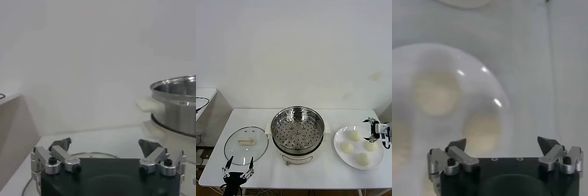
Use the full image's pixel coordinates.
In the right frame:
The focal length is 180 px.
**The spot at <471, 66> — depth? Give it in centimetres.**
It's about 37.5 cm away.

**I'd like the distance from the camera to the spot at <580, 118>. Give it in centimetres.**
Estimated at 46.7 cm.

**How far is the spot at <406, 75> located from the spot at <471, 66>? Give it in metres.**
Roughly 0.128 m.

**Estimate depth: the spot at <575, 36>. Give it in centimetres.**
48.6 cm from the camera.

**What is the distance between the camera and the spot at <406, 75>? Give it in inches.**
About 11.9 in.

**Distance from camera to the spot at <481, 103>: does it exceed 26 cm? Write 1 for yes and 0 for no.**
1

